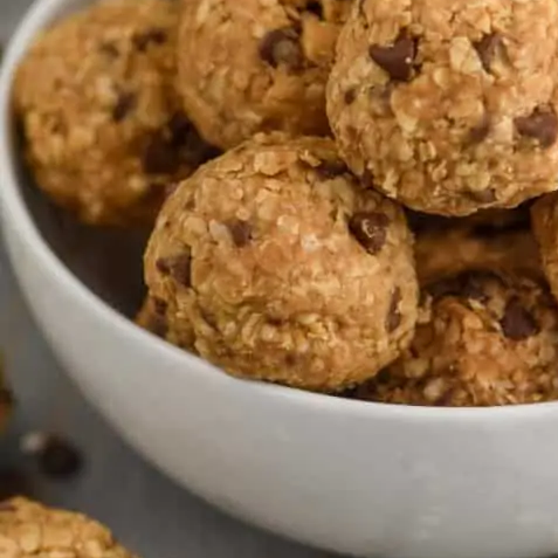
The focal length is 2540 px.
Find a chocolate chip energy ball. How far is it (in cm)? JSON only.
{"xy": [284, 267], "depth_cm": 33.9}
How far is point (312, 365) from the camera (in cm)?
34.3
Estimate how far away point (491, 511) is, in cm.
36.0
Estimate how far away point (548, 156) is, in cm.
33.5
